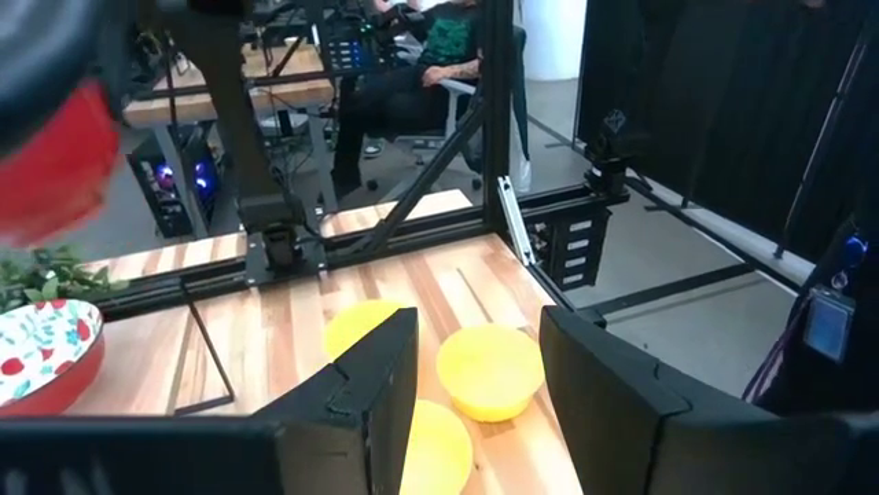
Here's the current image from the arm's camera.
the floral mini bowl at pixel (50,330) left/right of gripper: left
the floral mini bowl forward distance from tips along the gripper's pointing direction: 21.6 centimetres
